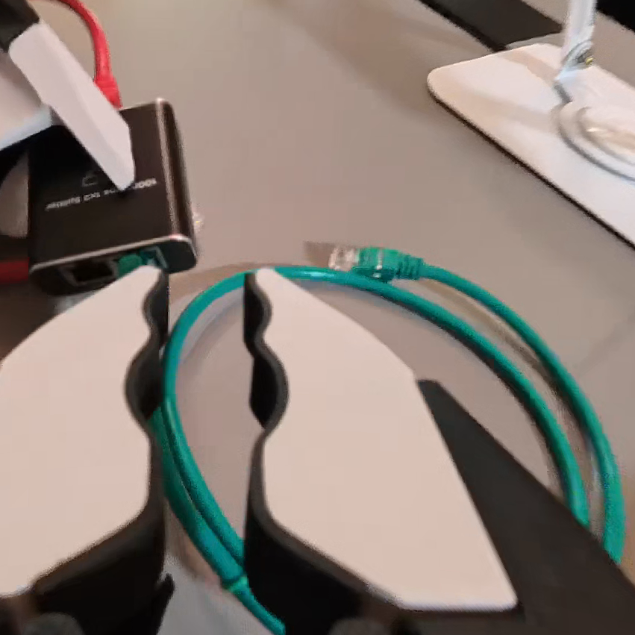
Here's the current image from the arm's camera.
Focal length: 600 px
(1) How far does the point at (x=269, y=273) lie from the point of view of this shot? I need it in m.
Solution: roughly 0.125 metres
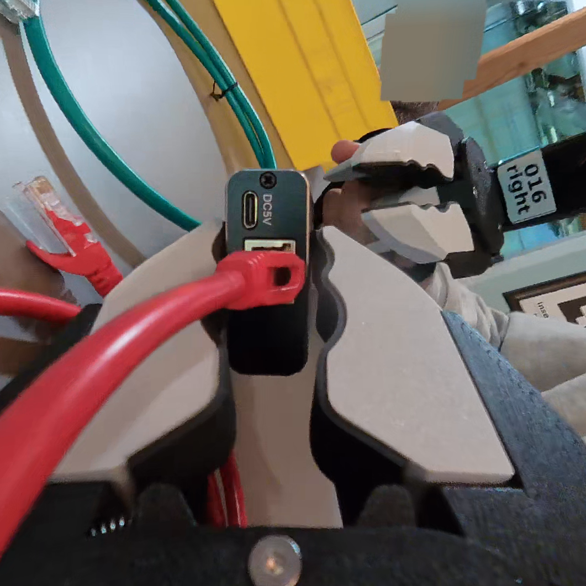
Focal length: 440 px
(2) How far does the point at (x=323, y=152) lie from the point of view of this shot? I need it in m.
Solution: roughly 0.406 metres
